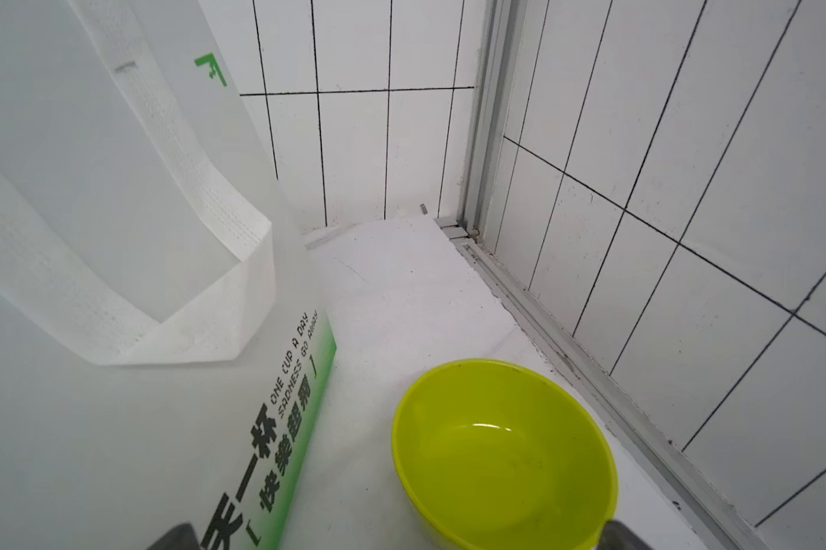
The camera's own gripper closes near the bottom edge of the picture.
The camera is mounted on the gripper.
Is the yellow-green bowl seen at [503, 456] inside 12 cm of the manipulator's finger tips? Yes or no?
no
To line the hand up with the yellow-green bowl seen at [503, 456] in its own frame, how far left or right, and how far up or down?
right 6.7 cm / down 9.4 cm
